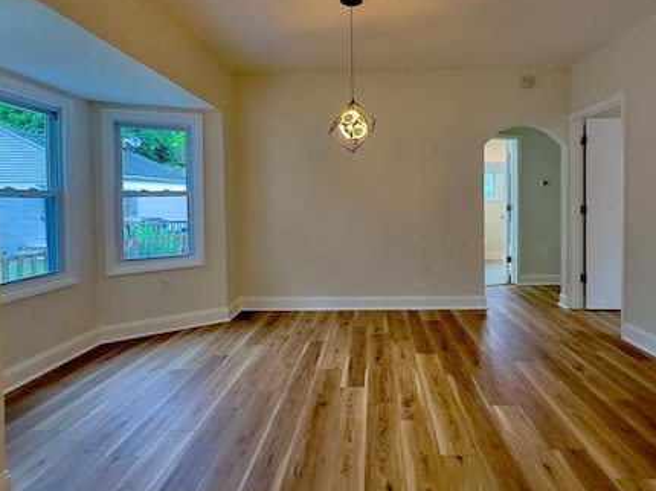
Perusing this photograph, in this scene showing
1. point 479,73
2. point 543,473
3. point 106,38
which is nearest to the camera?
point 543,473

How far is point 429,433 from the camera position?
83.3 inches

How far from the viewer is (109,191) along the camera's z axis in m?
3.76

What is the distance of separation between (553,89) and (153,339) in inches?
192

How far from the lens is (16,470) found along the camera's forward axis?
206 centimetres

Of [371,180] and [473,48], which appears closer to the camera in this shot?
[473,48]

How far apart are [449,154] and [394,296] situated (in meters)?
1.73

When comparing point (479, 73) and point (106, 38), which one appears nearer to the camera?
point (106, 38)

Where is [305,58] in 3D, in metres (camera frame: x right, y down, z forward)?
(-0.21, -1.92, 3.89)

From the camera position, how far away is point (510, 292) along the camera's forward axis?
5237mm

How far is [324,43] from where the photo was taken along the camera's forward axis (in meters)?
3.46

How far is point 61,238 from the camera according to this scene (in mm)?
3493

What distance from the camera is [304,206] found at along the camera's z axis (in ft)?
14.8

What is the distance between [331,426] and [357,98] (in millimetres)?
3332

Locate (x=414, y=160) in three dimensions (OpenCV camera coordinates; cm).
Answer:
(99, -97, 429)

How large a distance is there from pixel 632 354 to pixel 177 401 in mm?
3354

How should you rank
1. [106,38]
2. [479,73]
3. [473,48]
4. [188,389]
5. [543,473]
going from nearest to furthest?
1. [543,473]
2. [106,38]
3. [188,389]
4. [473,48]
5. [479,73]

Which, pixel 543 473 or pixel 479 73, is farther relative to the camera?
pixel 479 73

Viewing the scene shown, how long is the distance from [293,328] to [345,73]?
111 inches

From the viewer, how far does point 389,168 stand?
14.2ft

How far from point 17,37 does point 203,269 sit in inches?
97.3

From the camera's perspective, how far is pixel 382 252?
14.7 ft

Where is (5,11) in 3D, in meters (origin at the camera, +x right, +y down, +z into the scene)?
(-1.53, -1.13, 1.94)
